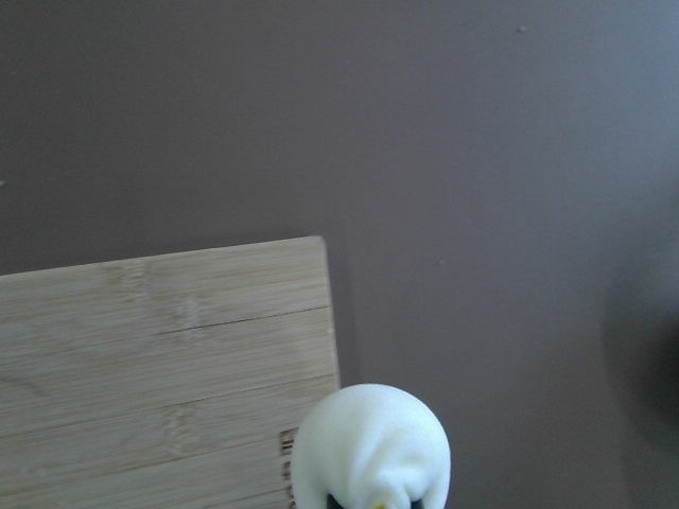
Query: Quick one: depth of the spot at pixel (x=174, y=261)? Don't use digits.
Result: two hundred twenty-four millimetres
Query: Quick one: depth of the spot at pixel (x=101, y=97)? Don't use digits.
Result: two hundred thirty-three millimetres
Query: Quick one: depth of the spot at pixel (x=138, y=247)? Don't use digits.
Result: two hundred thirty-one millimetres
Query: Quick one: depth of the spot at pixel (x=631, y=65)? Don't use digits.
Result: three hundred one millimetres
Query: Quick one: depth of the spot at pixel (x=319, y=164)? Don't use digits.
Result: two hundred fifty-two millimetres
Query: Quick one: depth of the spot at pixel (x=664, y=64)? Don't use digits.
Result: three hundred seven millimetres
Query: What's the depth of the spot at pixel (x=346, y=290) in this frame? Don't use digits.
Result: two hundred forty-eight millimetres
Query: how far is it the spot at pixel (x=101, y=97) to the spot at pixel (x=346, y=290)
Don't use digits.
Result: one hundred forty-nine millimetres
